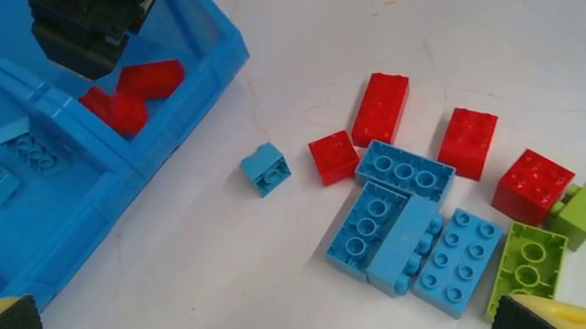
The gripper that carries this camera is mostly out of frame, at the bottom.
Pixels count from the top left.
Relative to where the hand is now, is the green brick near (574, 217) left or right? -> Right.
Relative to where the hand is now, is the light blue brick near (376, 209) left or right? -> Right.
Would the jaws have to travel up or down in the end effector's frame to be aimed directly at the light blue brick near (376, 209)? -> Down.
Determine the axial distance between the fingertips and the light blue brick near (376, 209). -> ~208 mm.
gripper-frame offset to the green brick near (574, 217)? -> 191 mm to the right / 83 mm down / 160 mm forward.
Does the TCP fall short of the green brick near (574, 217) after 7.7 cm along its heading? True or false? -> True.
